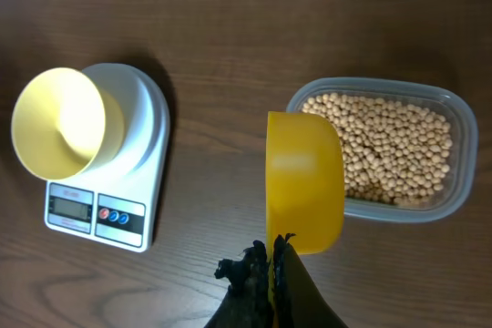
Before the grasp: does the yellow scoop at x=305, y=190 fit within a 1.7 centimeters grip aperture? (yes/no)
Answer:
no
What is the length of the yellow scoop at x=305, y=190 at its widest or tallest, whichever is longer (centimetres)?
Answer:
5.5 centimeters
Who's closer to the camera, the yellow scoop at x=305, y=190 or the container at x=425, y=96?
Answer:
the yellow scoop
